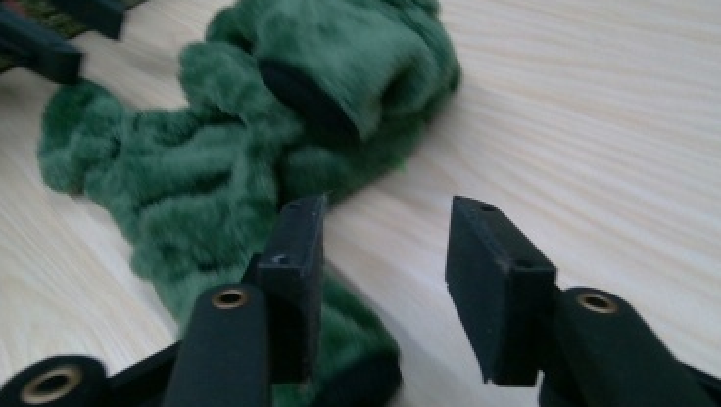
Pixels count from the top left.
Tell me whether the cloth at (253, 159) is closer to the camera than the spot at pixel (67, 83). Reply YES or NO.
YES.

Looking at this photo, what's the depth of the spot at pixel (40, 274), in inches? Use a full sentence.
The spot at pixel (40, 274) has a depth from the camera of 7.8 inches.

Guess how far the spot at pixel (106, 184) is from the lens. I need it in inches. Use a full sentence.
The z-distance from the camera to the spot at pixel (106, 184) is 8.0 inches.

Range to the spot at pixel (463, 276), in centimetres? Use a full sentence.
The distance between the lens and the spot at pixel (463, 276) is 9.3 centimetres.

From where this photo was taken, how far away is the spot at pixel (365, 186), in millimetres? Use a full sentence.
Along the camera's viewing axis, the spot at pixel (365, 186) is 211 millimetres out.

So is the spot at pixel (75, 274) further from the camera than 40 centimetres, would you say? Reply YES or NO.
NO.

